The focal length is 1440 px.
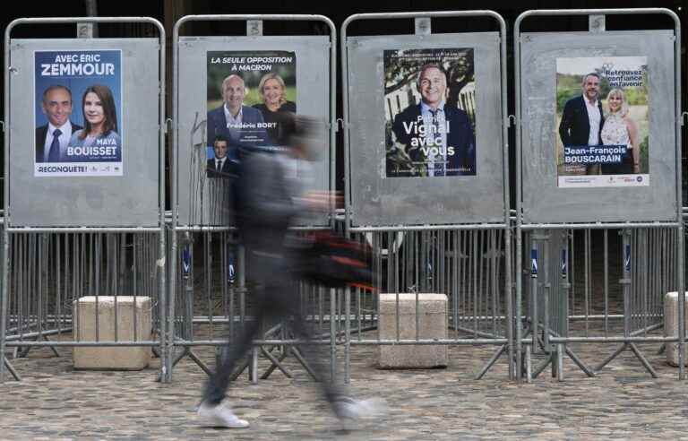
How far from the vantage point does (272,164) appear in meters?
7.66

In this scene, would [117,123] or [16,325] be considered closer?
[117,123]

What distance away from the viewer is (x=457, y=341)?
1036 centimetres

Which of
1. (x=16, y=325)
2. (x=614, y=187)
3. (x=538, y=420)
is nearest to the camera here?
(x=538, y=420)

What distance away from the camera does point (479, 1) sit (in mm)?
31344

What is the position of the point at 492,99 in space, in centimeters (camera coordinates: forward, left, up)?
(1023, -106, 87)

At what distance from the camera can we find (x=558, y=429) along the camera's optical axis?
830 cm

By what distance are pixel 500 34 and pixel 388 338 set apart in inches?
96.2

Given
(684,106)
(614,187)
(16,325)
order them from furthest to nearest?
1. (684,106)
2. (16,325)
3. (614,187)

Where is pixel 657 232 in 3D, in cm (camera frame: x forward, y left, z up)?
(1162, -254, -10)

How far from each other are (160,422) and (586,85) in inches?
153

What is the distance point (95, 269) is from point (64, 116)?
1705 mm

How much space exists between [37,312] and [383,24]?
1924 cm

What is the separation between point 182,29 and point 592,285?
10.6 metres

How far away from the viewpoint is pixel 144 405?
9.28 m

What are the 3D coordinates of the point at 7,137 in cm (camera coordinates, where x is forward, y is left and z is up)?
(1023, 240, 59)

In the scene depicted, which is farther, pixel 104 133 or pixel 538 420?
pixel 104 133

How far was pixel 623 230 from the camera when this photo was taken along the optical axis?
35.2ft

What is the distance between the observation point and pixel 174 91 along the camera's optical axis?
400 inches

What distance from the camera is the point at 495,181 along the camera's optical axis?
10.3m

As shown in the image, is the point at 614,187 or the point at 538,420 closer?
the point at 538,420

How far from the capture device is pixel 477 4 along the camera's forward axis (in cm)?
3142

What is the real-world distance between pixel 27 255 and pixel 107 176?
2.35 m
